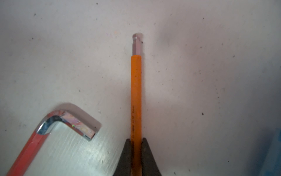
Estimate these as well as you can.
Measure how far point [184, 84] and the orange-sleeved hex key at [136, 91] are from each other. Use a full sentence.
Answer: As the crow flies, point [184, 84] to the orange-sleeved hex key at [136, 91] is 5.1 cm.
Measure how far point [192, 135] and point [64, 109] are from each other. Use a full sentence.
Answer: As the crow flies, point [192, 135] to point [64, 109] is 13.2 cm.
Measure how far point [52, 41] and point [45, 49] are from each other. Use a full sentence.
Answer: As the crow flies, point [52, 41] to point [45, 49] is 1.0 cm.
Measure how far point [18, 116] and point [140, 7] are from each other. Use a full sentence.
Answer: As the crow flies, point [18, 116] to point [140, 7] is 16.8 cm.
I want to know how far the orange-sleeved hex key at [136, 91] is from the camera. Use a full sentence.
Answer: From the lens, the orange-sleeved hex key at [136, 91] is about 9.2 cm away.
Distance of point [140, 7] from camera < 4 cm?
Answer: No
Given 5 cm, is point [184, 84] nearer the camera than that?
Answer: No
Find the distance between point [18, 116] and the camera. Use a full sentence.
Answer: Point [18, 116] lies at roughly 10.1 cm from the camera.
